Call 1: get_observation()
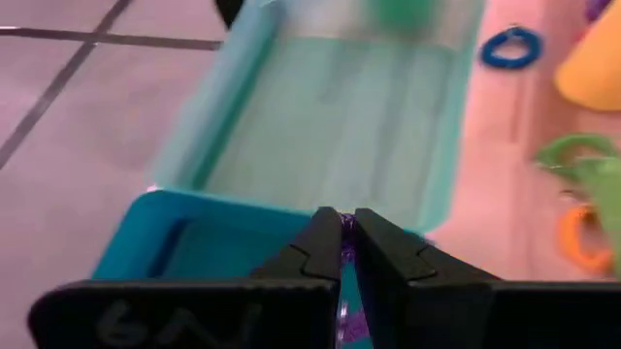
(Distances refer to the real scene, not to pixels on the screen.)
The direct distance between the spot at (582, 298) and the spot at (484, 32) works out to 392 millimeters.
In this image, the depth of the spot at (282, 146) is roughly 331 millimeters.
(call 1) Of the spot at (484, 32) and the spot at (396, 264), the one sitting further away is the spot at (484, 32).
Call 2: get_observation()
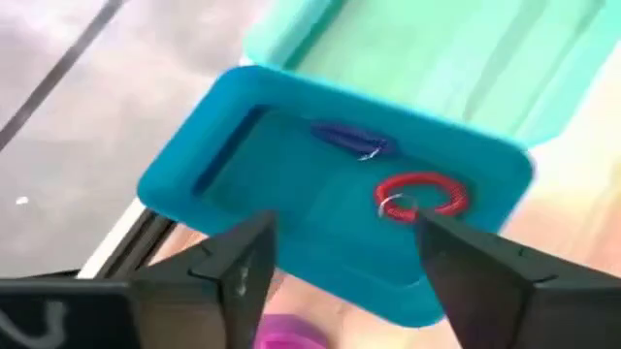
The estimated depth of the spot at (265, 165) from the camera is 267 millimeters.
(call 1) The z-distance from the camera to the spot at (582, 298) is 37 millimeters.
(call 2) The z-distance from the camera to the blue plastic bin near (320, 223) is 249 millimeters.
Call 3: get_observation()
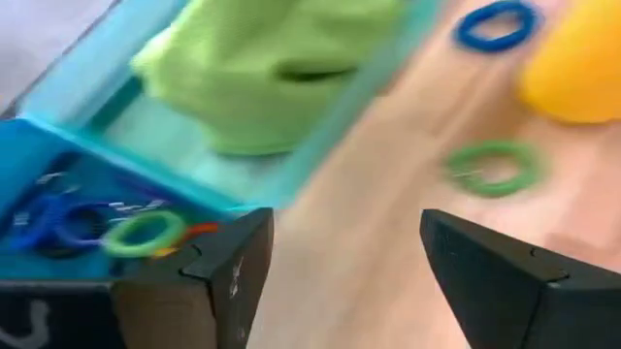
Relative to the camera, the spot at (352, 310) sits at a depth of 232 millimeters.
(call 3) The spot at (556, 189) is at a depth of 229 millimeters.
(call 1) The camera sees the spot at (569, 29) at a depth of 329 millimeters.
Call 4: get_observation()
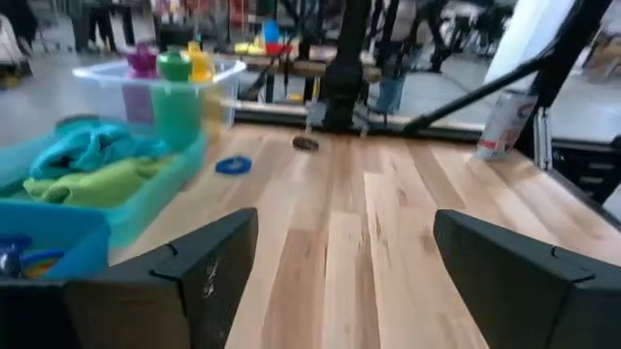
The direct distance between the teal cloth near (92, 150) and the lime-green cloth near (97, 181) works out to 68 millimeters.
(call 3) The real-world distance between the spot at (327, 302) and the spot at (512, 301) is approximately 186 millimeters.
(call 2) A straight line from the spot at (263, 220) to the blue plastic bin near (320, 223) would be 156 millimeters long.
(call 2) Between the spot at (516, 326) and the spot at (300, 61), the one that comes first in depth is the spot at (516, 326).
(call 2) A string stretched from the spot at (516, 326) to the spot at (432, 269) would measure 30 millimeters.
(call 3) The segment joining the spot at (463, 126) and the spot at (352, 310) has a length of 171 millimeters.
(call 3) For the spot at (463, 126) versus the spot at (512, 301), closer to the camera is the spot at (512, 301).
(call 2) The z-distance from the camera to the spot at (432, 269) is 91 millimeters.
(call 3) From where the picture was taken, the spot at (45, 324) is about 38 millimeters away.
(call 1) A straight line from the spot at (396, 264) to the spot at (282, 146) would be 276 millimeters long.
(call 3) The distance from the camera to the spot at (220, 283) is 65 millimeters.
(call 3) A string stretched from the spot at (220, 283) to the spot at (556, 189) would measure 258 millimeters.
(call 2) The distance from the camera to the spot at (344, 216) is 248 millimeters.
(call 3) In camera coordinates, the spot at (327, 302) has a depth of 237 millimeters.
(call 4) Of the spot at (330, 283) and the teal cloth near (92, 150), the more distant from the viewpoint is the teal cloth near (92, 150).
